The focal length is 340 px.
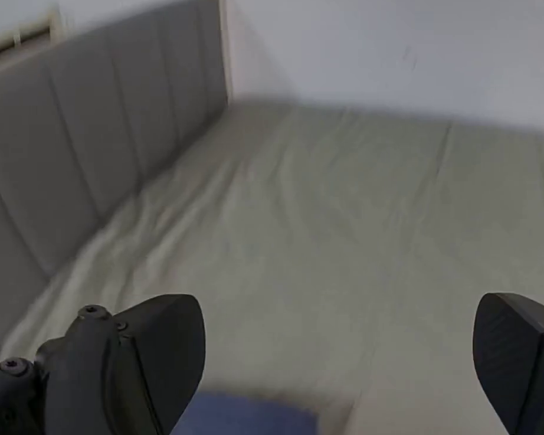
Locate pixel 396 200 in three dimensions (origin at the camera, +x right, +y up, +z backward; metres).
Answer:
(0.256, 0.029, -0.661)

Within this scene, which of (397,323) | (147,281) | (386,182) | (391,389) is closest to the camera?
(391,389)

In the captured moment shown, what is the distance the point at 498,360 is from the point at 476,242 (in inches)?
22.08

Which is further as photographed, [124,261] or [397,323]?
[124,261]

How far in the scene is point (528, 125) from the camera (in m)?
0.820

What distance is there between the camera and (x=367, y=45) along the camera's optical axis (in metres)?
0.861

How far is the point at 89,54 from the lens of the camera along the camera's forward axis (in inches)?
20.76

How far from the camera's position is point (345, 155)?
80.6cm

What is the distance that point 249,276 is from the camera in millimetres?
562

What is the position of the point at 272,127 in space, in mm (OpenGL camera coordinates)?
(-3, 259, -944)

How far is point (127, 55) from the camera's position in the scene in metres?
0.617

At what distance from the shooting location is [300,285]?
21.19 inches

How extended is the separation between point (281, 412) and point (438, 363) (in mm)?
217

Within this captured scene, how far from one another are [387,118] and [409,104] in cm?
9.2

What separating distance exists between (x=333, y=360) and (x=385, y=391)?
0.271 ft

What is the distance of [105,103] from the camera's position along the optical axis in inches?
23.74

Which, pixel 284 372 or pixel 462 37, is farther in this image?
pixel 462 37

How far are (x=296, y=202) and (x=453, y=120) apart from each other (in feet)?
2.037

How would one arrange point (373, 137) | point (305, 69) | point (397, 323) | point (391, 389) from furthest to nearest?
point (305, 69), point (373, 137), point (397, 323), point (391, 389)

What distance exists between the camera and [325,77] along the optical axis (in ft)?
3.205

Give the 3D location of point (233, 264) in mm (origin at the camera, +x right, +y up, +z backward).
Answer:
(-67, -82, -581)

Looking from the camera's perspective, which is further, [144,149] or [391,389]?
[144,149]

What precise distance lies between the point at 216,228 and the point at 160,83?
0.378 m
